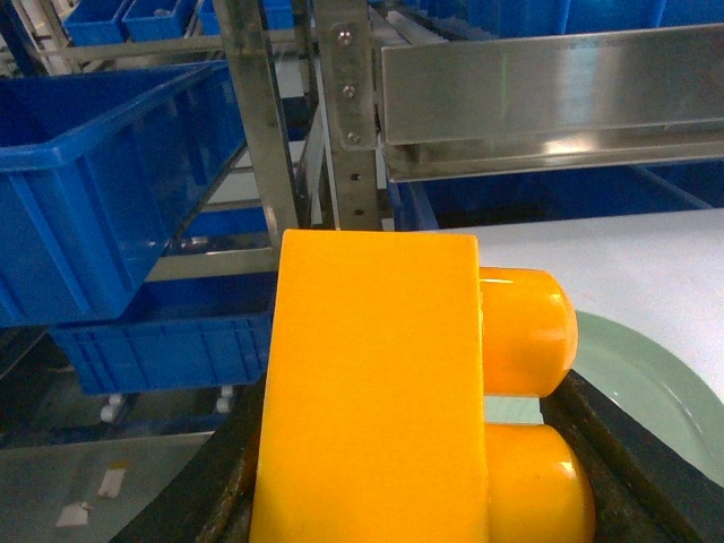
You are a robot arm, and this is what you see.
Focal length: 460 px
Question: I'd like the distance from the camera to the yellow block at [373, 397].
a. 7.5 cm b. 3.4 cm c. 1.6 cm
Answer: a.

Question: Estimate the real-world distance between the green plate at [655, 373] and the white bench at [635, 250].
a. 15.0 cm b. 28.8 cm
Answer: a.

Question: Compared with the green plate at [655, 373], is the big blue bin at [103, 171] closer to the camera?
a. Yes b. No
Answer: b.

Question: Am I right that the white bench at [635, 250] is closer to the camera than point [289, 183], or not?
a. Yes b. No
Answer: a.

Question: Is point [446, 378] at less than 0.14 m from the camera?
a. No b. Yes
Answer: b.

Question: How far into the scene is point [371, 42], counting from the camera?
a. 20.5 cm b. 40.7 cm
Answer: b.

